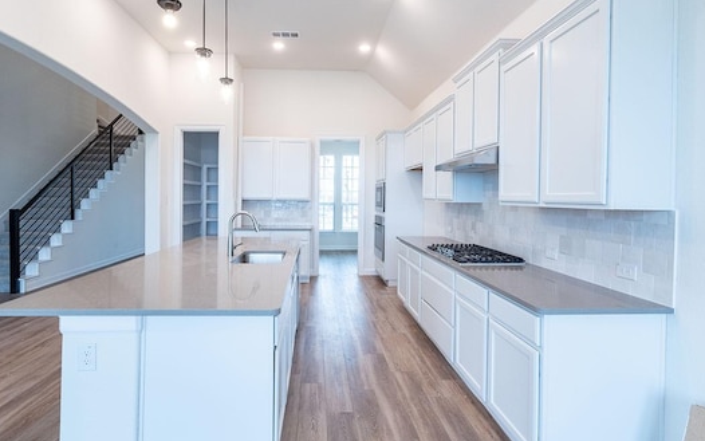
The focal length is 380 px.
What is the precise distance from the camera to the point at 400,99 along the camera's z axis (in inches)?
265

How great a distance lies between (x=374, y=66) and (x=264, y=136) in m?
2.22

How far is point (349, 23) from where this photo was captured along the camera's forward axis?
479cm

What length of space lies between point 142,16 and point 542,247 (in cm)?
520

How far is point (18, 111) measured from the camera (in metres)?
5.70

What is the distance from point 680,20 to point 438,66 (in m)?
3.19

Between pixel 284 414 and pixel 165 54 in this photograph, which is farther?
pixel 165 54

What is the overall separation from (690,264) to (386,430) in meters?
1.78

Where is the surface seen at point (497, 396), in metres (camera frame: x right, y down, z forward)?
(0.84, 1.02, 2.30)

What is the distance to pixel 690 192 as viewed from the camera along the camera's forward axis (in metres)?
1.77

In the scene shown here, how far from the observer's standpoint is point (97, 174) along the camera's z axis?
6.72 m

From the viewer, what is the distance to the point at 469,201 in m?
3.96

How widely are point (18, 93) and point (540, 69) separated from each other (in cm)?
741

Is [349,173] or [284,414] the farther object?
[349,173]

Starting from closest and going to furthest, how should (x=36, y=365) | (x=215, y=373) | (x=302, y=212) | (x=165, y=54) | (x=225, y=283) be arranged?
(x=215, y=373) < (x=225, y=283) < (x=36, y=365) < (x=165, y=54) < (x=302, y=212)

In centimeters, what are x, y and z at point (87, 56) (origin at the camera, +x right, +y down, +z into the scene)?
(-274, -169, 366)

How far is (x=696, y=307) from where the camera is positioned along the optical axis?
1.77 m

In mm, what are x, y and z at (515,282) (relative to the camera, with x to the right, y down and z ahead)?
(991, 372, 2397)

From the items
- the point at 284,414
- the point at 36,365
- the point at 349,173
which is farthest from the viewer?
the point at 349,173

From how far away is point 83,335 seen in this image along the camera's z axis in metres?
1.65

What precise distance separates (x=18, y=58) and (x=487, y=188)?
23.8 ft

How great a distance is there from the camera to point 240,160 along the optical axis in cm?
610

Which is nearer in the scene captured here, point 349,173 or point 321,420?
point 321,420
